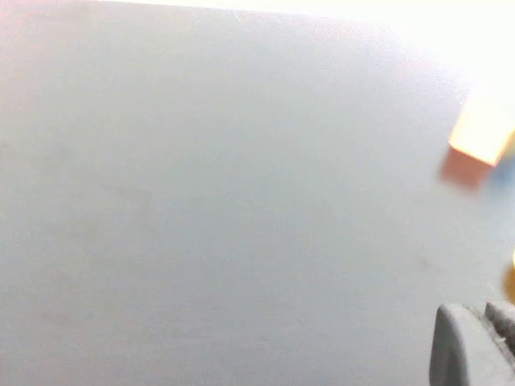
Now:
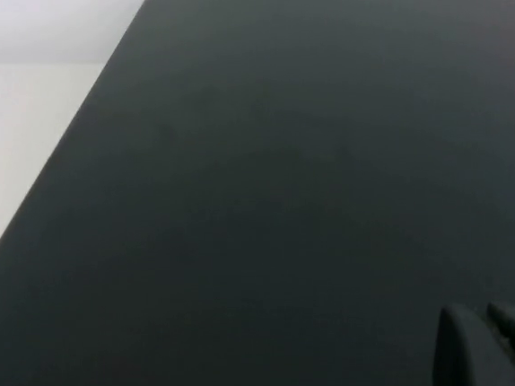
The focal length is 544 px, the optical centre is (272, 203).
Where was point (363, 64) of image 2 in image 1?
[172, 129]
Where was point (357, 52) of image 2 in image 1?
[166, 114]
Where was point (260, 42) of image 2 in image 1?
[68, 96]
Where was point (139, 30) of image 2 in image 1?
out of view
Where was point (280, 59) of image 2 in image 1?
[89, 120]
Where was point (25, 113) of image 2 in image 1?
out of view
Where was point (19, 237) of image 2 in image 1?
out of view
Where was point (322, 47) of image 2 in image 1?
[132, 105]
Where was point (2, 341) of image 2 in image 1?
out of view
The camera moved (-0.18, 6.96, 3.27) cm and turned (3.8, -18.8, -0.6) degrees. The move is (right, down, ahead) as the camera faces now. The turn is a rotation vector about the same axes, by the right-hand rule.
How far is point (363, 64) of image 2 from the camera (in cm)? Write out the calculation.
Same point in image 1: (172, 129)
Lens distortion: small
Without the rotation = (172, 129) rotated by (-3.8, 18.8, 0.6) degrees = (353, 166)
Disparity in y = 166 - 64 = 102 px
Pixels from centre = 166 - 203 = -37 px
Depth = (focal length × move down - pixels from centre × move ahead) / disparity = (544 × 6.96 - (-37) × 3.27) / 102 = (3786.24 - (-120.99)) / 102 = 3907.23 / 102 = 38.3 cm
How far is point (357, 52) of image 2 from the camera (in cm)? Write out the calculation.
Same point in image 1: (166, 114)
Lens distortion: small
Without the rotation = (166, 114) rotated by (-3.8, 18.8, 0.6) degrees = (347, 151)
Disparity in y = 151 - 52 = 99 px
Pixels from centre = 151 - 203 = -52 px
Depth = (focal length × move down - pixels from centre × move ahead) / disparity = (544 × 6.96 - (-52) × 3.27) / 99 = (3786.24 - (-170.04)) / 99 = 3956.28 / 99 = 40.0 cm
